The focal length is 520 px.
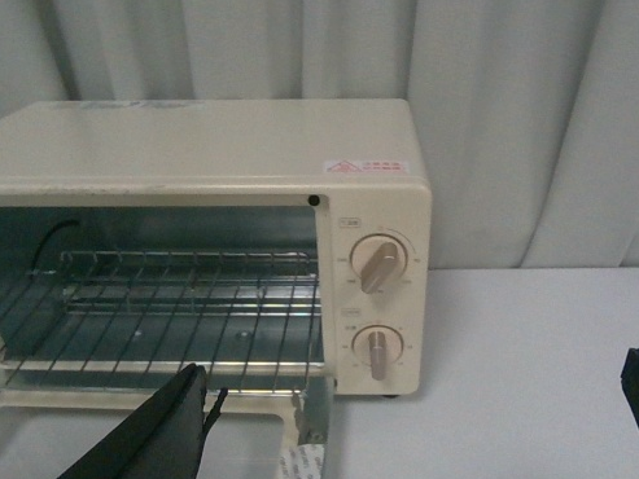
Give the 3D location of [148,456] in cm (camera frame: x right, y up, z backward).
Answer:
(-2.6, -3.2, -7.8)

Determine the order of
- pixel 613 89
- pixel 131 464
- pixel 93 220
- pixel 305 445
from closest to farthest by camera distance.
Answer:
1. pixel 131 464
2. pixel 305 445
3. pixel 613 89
4. pixel 93 220

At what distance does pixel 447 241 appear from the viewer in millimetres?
568

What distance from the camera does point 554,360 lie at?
0.461m

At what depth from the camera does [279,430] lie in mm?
407

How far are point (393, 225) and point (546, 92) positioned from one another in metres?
0.258

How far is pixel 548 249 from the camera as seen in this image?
1.838ft

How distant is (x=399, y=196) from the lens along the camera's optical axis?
0.306 m

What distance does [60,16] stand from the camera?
1.615ft

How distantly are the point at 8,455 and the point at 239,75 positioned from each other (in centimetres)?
36.0

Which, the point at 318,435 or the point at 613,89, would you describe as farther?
the point at 613,89

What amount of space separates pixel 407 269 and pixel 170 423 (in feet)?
0.856

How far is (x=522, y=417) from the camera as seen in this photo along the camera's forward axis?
0.405m

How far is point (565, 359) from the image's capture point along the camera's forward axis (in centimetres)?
46.0

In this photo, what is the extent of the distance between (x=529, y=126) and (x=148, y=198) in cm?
35.6

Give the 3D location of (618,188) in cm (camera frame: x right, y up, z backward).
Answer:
(29.8, 5.1, -49.6)

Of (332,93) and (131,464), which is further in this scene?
(332,93)

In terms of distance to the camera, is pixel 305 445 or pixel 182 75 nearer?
pixel 305 445

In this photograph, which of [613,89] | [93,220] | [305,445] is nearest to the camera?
[305,445]

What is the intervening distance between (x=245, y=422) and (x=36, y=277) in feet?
0.731

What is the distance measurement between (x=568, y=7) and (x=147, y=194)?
378 mm

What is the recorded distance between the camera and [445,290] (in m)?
0.560

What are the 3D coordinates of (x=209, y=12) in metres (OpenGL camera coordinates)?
(-0.093, 0.193, -0.447)
